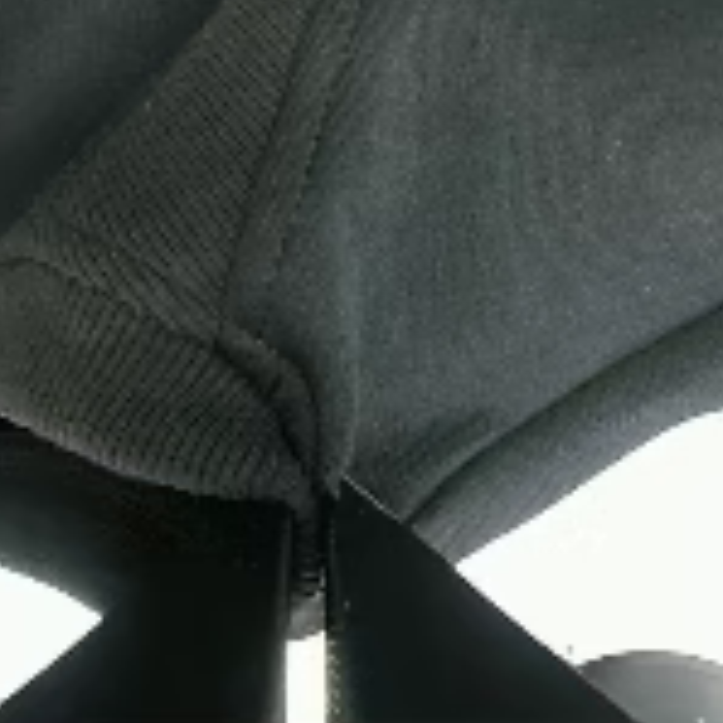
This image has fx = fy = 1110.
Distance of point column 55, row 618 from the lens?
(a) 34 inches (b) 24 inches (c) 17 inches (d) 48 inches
c
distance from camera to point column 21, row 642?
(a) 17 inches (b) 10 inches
a
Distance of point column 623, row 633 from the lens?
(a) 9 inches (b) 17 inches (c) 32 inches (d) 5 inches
b
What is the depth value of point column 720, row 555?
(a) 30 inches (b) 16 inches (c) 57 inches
b
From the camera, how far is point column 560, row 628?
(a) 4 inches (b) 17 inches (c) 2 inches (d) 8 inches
b
